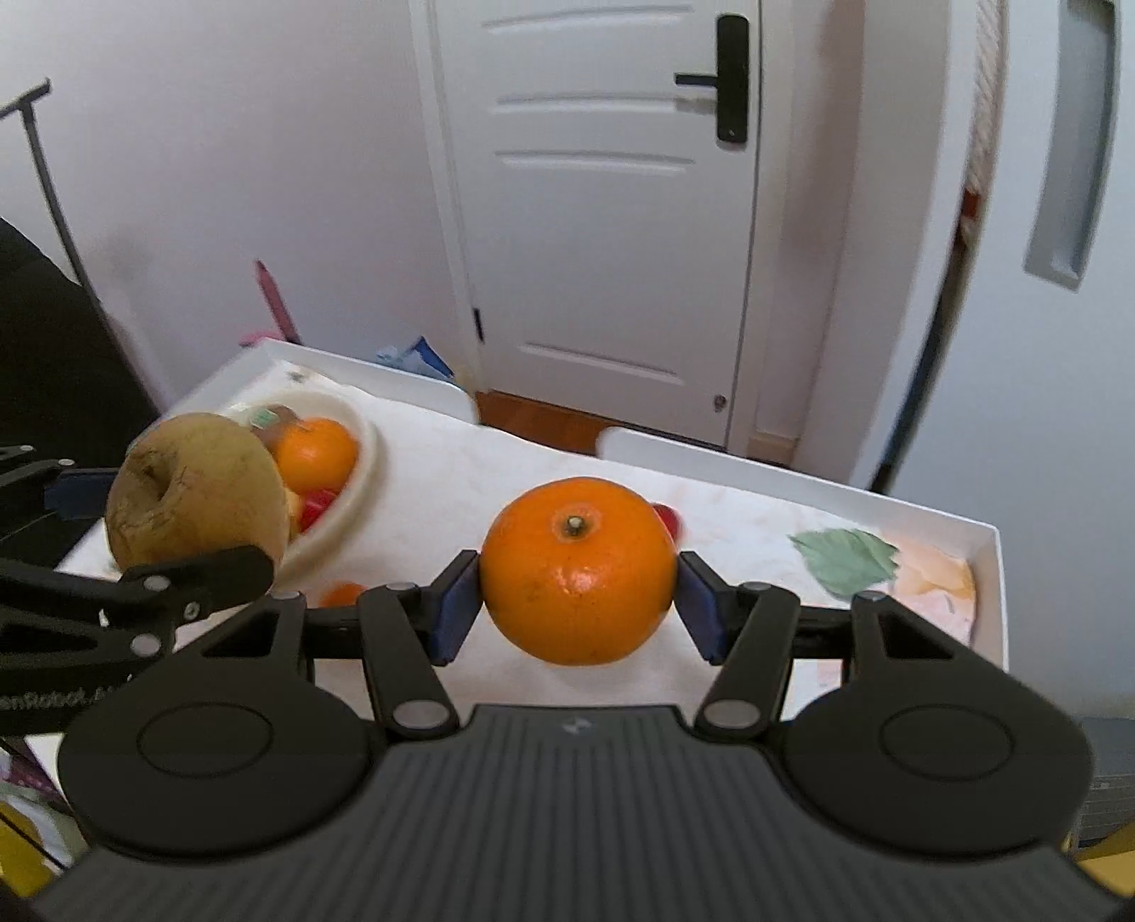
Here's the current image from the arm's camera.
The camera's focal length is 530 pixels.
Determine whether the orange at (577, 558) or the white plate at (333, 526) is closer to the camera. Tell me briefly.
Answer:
Pretty sure it's the orange.
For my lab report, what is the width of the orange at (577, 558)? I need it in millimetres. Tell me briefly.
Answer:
Something like 49 mm.
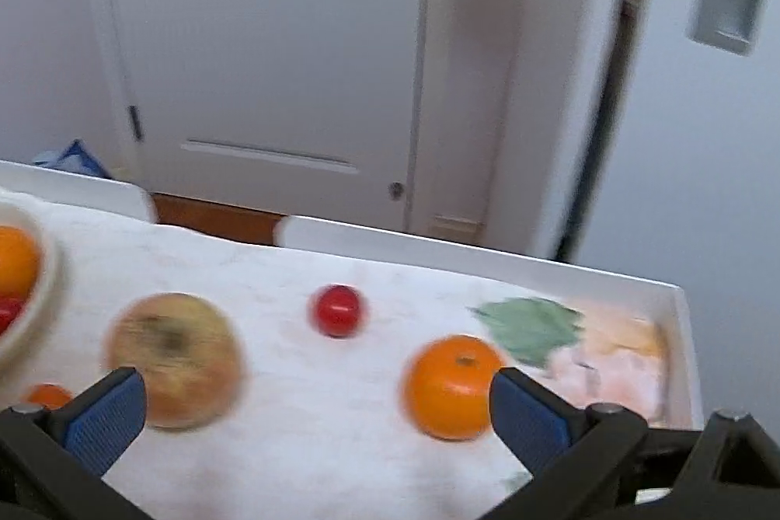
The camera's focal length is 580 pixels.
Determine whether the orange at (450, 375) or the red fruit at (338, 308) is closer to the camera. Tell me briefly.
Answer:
Pretty sure it's the orange.
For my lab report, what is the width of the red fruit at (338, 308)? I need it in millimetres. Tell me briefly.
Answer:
Something like 31 mm.
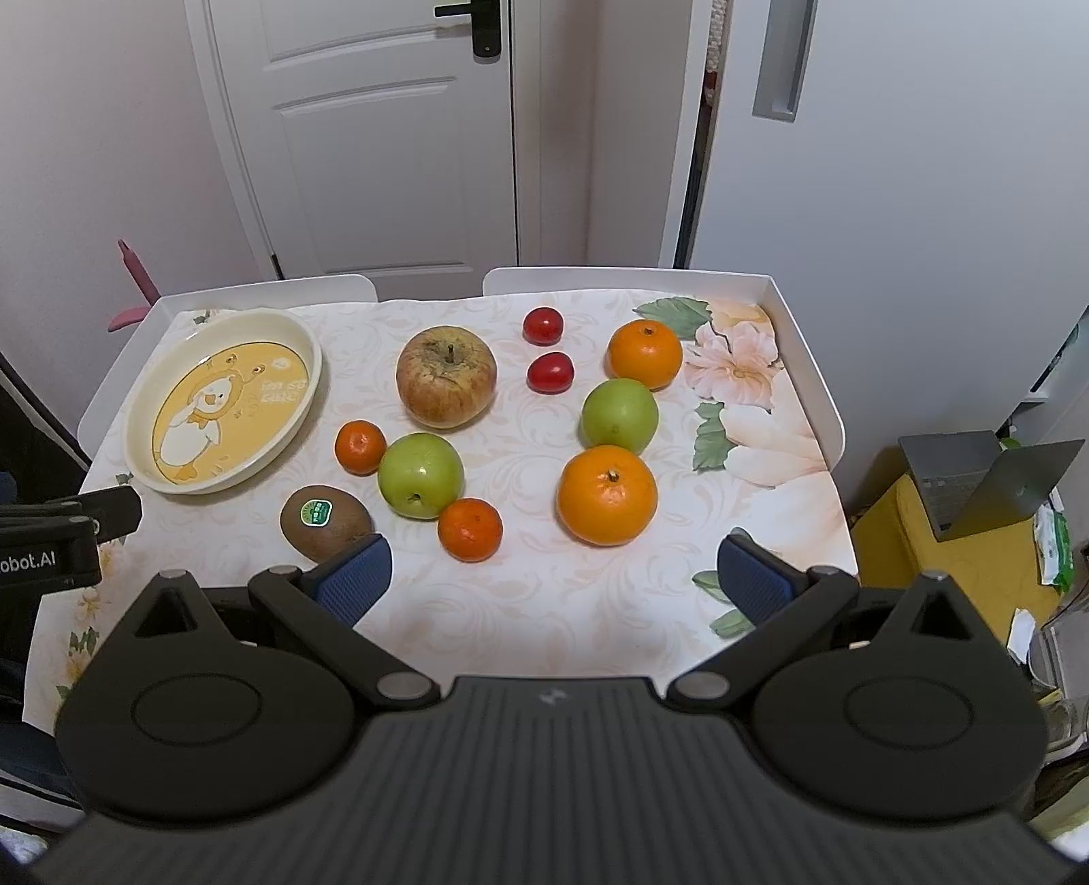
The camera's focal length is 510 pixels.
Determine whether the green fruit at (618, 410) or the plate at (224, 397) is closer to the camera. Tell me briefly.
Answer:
Pretty sure it's the green fruit.
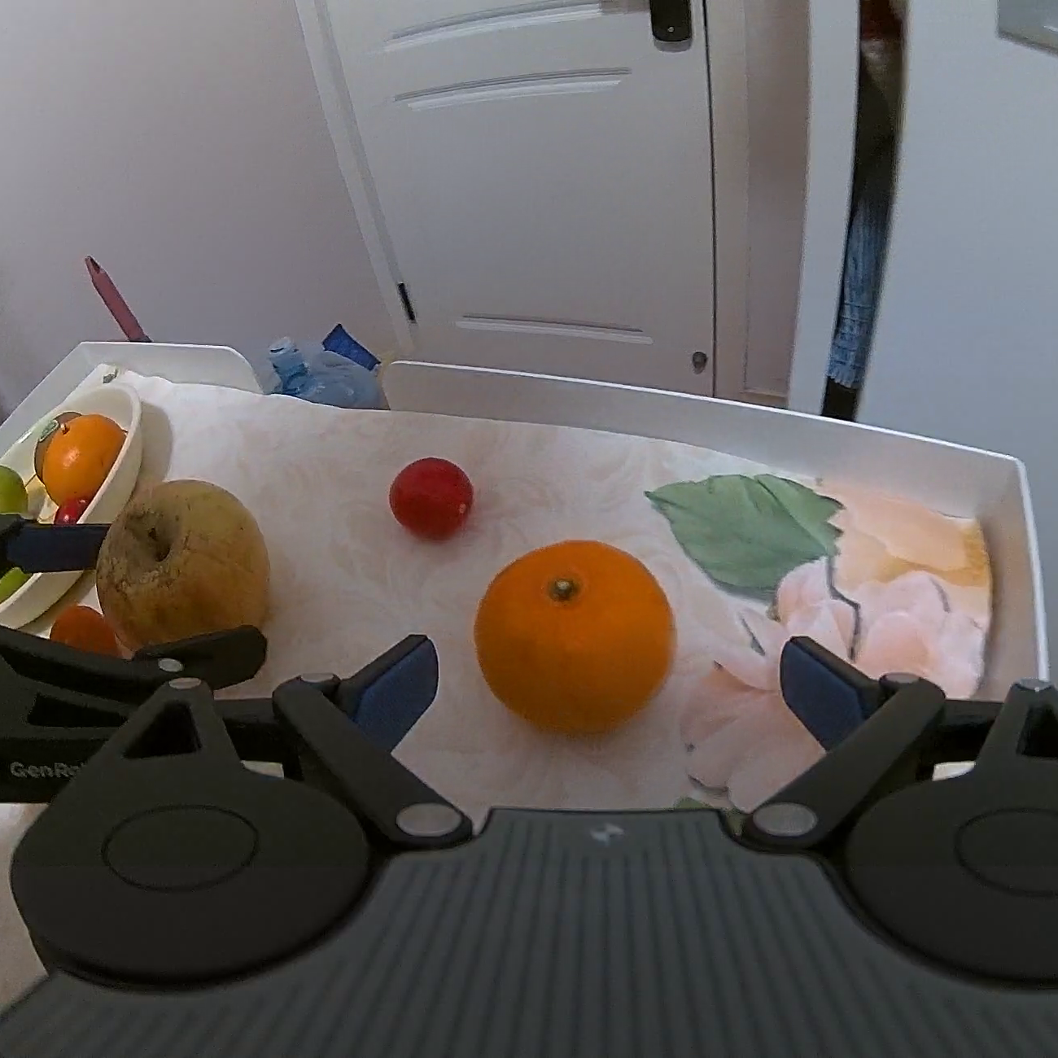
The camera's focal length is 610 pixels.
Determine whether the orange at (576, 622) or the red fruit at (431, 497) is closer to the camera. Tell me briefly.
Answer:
Pretty sure it's the orange.
